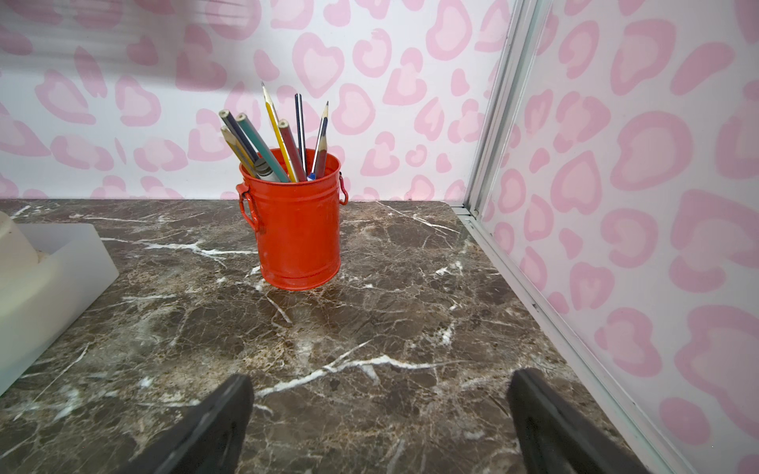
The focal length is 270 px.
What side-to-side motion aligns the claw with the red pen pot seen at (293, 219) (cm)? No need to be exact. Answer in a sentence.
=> In the left-right direction, the red pen pot seen at (293, 219) is displaced from the claw by 8 centimetres left.
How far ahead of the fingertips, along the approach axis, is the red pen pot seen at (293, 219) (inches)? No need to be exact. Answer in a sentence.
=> The axial distance from the jaws to the red pen pot seen at (293, 219) is 6 inches.
